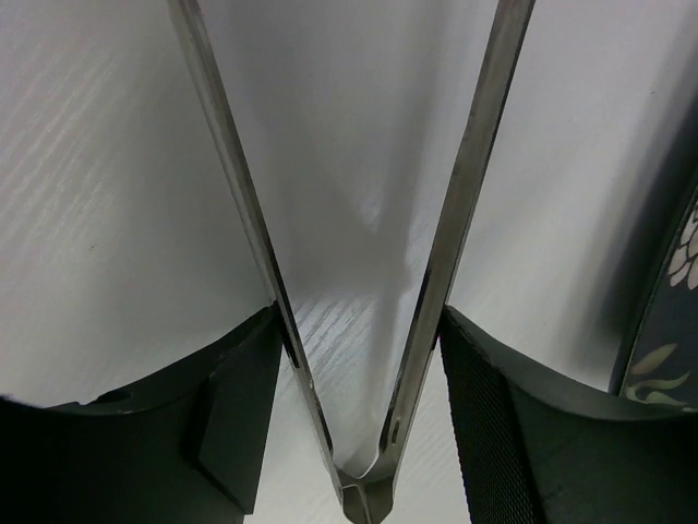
Prompt: i need the depth for the surface at (7, 238)
Give it in centimeters.
Response: 11.9

Prompt: In this picture, how far from the camera is the surface at (675, 128), in centimeters?
Response: 17.0

Prompt: When you look at this picture and think about how far things are from the camera, which would you say is nearer, the surface at (568, 276) or the surface at (194, 42)?
Response: surface at (194, 42)

Prompt: I want to know how far the surface at (675, 128) is from the surface at (194, 42). Give it in centimeters.
Response: 18.2

Prompt: Looking at this photo, is the surface at (539, 221) farther from the camera than the surface at (491, 455)? Yes or no?
Response: yes

Prompt: How far away from the viewer does the surface at (433, 94) sit, in centimeters?
Response: 13.8

